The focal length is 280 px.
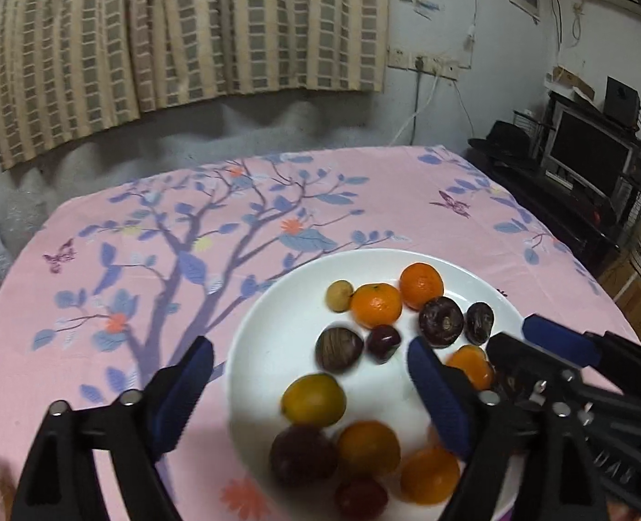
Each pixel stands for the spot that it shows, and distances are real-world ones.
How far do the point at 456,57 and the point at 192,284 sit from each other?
1.25 metres

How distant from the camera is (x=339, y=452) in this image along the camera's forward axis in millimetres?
135

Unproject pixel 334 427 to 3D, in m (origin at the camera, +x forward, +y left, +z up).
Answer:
(0.170, -0.011, -0.115)

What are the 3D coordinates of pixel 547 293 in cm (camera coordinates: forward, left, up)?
(26.3, -28.0, -3.8)

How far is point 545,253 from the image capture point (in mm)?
314

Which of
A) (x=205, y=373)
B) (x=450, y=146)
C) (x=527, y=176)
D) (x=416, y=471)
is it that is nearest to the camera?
(x=205, y=373)

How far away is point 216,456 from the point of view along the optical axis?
0.15m

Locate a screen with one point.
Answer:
(589, 147)

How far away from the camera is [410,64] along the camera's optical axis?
2.753ft

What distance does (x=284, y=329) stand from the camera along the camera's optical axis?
0.22 metres

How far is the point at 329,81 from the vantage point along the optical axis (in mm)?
694

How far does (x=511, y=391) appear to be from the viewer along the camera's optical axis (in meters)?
0.16

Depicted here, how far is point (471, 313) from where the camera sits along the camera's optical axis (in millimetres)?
219

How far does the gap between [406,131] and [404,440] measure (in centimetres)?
108.9

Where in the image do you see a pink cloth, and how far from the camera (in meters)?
(139, 249), 0.299 meters

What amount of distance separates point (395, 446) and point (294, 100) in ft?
3.17

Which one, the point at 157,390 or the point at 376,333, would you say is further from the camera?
the point at 376,333

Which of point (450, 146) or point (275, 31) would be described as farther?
point (450, 146)

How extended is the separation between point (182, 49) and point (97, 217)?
21.70 inches
